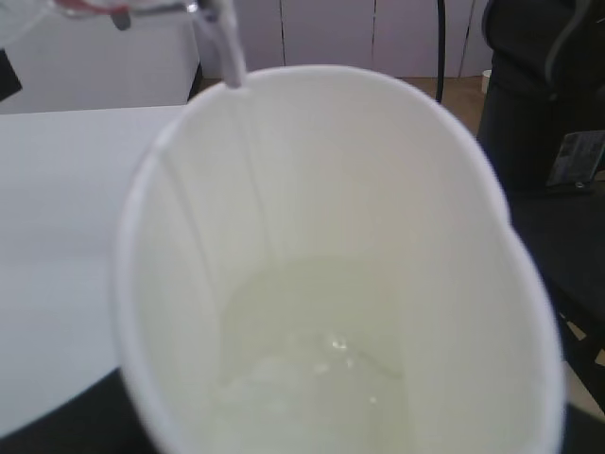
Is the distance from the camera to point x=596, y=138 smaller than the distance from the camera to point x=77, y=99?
yes
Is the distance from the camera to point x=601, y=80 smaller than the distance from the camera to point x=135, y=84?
yes
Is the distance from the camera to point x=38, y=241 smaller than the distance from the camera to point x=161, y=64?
yes
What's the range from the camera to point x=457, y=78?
roughly 253.9 centimetres
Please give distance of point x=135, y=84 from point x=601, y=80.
roughly 137.7 centimetres
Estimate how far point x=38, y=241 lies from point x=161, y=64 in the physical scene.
roughly 144.5 centimetres
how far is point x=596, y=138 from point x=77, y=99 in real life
roughly 105.8 centimetres
